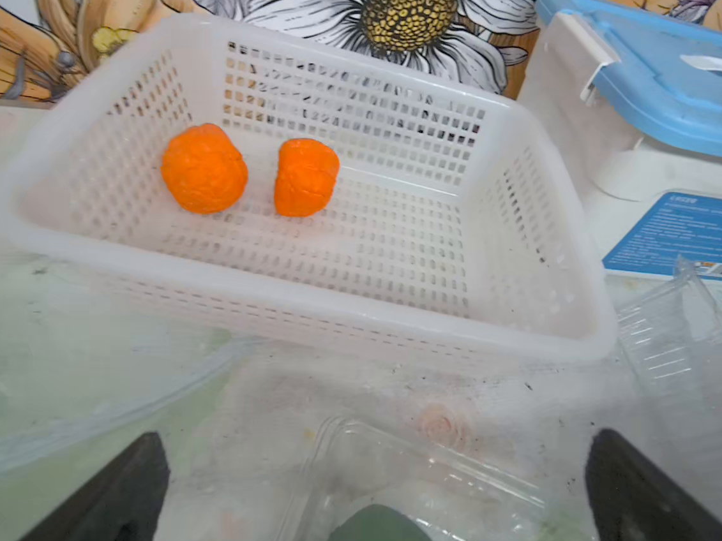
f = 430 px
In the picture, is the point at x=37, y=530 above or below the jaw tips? Below
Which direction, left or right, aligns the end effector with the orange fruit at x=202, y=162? Left
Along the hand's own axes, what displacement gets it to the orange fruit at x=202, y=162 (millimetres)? Left 136 millimetres, then down 25 millimetres, then forward 245 millimetres
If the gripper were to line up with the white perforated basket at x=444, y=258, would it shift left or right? Right
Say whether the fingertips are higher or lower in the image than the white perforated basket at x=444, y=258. Lower
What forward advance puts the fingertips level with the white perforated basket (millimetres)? About 273 millimetres
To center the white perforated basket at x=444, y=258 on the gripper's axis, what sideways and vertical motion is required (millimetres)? Right 57 millimetres, then down 122 millimetres
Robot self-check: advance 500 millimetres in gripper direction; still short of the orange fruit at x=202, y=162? No
